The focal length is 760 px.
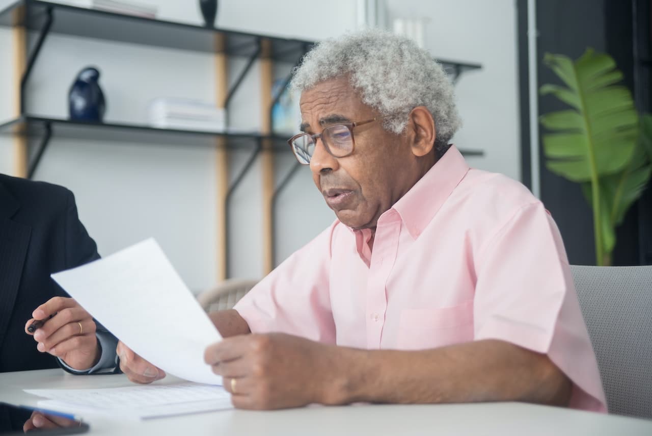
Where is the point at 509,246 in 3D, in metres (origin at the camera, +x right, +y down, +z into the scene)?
(0.24, 0.04, 1.02)

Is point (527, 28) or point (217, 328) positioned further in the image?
point (527, 28)

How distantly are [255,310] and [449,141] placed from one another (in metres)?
0.47

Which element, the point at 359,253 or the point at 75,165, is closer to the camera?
the point at 359,253

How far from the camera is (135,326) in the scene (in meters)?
0.95

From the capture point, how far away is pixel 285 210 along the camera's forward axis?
133 inches

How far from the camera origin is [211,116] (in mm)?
2965

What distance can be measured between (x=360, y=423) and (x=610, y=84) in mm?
3334

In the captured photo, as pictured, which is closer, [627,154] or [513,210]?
[513,210]

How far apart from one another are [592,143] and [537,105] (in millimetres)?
643

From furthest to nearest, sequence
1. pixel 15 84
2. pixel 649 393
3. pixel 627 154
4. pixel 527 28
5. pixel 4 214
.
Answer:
pixel 527 28 → pixel 627 154 → pixel 15 84 → pixel 4 214 → pixel 649 393

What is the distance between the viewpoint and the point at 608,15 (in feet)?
12.1

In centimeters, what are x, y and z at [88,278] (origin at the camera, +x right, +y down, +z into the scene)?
(-29, 7, 93)

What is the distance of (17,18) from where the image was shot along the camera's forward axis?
2.67 metres

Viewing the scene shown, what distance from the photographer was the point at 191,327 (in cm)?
86

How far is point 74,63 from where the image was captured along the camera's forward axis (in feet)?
9.48

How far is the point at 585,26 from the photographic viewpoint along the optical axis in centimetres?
374

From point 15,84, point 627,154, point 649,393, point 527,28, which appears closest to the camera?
point 649,393

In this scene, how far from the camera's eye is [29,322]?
4.04 feet

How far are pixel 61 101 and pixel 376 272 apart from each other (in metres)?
2.03

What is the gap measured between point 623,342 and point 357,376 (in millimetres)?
565

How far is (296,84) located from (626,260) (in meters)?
2.88

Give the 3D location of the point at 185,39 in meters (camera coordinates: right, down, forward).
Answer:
(-0.55, -0.70, 2.99)
